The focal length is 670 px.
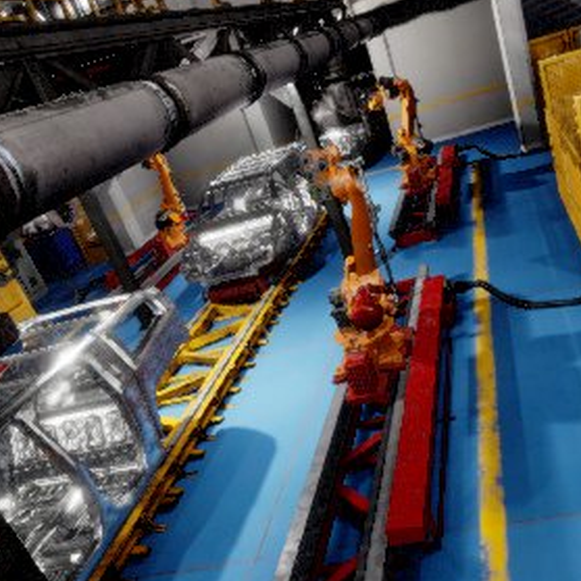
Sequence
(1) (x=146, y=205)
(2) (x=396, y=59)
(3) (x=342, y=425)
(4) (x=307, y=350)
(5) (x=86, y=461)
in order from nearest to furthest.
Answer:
1. (3) (x=342, y=425)
2. (5) (x=86, y=461)
3. (4) (x=307, y=350)
4. (2) (x=396, y=59)
5. (1) (x=146, y=205)

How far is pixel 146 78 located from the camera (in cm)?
482

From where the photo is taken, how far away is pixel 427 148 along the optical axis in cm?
1333

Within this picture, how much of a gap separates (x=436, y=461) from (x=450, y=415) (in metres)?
0.71

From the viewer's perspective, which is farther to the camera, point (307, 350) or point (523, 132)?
point (523, 132)

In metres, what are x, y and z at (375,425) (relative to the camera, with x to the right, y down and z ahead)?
(0.90, 1.40, 6.70)

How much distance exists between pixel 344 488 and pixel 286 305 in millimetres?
5401

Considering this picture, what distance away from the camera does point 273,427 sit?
7.42m

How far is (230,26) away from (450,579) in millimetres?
6303

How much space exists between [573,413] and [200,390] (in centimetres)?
461

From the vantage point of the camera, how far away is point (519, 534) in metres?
4.64

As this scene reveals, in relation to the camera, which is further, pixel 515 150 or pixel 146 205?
pixel 146 205

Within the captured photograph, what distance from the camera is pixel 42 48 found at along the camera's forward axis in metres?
4.59

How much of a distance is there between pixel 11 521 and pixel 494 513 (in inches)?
188

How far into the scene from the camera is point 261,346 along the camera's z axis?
970 centimetres

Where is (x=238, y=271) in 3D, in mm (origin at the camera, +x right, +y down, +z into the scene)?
(-761, -274, 11068)

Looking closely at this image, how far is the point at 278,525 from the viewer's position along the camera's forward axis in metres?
5.81

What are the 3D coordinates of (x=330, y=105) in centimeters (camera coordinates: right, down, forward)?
(70, -291, 1083)

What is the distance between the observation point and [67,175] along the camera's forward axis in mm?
3598

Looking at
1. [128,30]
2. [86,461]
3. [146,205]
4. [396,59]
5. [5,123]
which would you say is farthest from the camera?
[146,205]

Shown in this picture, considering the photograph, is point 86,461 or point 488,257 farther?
point 488,257

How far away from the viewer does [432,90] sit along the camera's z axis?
18685 millimetres

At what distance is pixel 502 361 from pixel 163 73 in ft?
14.2
